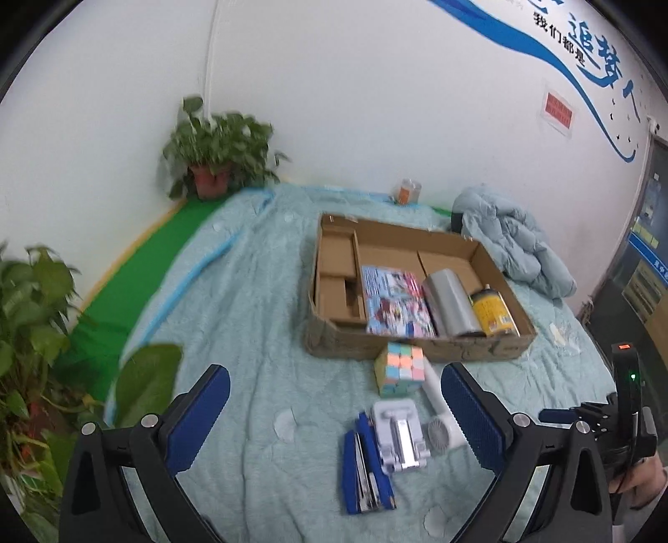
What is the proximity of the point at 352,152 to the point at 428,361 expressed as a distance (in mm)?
960

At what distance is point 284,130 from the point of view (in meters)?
0.94

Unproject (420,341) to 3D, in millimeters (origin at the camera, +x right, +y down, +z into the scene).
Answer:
(140, 84, 398)

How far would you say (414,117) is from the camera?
36.16 inches

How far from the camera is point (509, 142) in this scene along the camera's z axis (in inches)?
37.42

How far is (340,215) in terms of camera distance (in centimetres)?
67.4

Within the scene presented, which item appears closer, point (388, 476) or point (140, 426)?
point (140, 426)

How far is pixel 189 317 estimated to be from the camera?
16.84 inches

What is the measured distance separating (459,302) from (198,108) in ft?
3.56

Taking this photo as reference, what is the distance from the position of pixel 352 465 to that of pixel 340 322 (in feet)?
0.72

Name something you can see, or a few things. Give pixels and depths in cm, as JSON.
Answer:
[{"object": "white folding stand", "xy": [398, 435], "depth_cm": 31.6}, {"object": "folded light-blue jacket", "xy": [513, 242], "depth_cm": 70.0}, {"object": "grey cylinder", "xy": [449, 299], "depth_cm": 46.3}, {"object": "yellow jar", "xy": [493, 313], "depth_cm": 44.0}, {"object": "cardboard box", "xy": [479, 348], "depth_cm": 42.5}, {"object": "pastel cube", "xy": [403, 372], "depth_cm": 35.9}]

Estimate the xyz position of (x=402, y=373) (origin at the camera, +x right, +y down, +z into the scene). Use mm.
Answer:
(101, 124, 358)

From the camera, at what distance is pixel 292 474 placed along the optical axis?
272mm

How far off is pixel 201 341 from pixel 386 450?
34.5 centimetres

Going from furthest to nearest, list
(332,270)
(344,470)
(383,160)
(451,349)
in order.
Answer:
(383,160)
(332,270)
(451,349)
(344,470)

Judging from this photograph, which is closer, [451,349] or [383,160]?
[451,349]

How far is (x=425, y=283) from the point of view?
1.732 ft

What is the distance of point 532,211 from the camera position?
3.947 ft
